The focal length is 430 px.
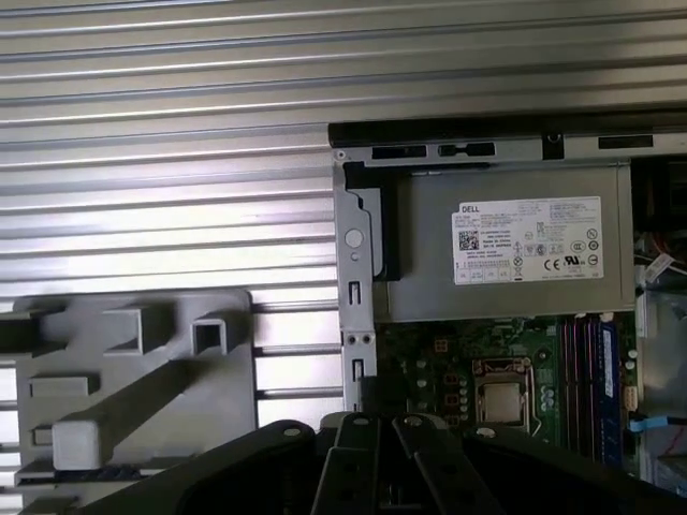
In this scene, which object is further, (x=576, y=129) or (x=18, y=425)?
(x=18, y=425)

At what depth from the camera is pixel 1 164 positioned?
0.386m

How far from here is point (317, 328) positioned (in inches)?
14.92

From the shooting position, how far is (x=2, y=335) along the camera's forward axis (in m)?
0.348

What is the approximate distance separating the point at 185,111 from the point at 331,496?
374 millimetres

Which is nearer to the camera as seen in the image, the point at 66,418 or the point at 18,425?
the point at 66,418

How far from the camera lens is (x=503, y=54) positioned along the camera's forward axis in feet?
1.195

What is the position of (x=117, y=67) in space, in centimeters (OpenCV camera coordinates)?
(-20.4, -17.6, 37.8)

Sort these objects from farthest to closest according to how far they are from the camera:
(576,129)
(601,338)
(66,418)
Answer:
1. (601,338)
2. (66,418)
3. (576,129)

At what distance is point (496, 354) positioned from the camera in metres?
0.364

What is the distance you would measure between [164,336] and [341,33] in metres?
0.309

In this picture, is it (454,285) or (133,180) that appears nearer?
(454,285)

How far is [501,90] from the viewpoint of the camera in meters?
0.366

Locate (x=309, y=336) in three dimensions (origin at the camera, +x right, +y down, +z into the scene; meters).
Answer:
(-0.031, 0.066, 0.379)

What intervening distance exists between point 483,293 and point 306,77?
10.09 inches

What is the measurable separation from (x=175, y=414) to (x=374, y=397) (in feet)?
0.966

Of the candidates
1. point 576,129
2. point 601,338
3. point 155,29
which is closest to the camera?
point 576,129

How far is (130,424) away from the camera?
0.931 ft

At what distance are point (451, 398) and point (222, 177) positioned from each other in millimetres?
278

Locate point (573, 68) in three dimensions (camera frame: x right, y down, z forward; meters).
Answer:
(0.198, -0.168, 0.363)

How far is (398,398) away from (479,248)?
0.336 feet

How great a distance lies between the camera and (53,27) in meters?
0.380

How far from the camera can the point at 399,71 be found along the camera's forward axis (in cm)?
36.8
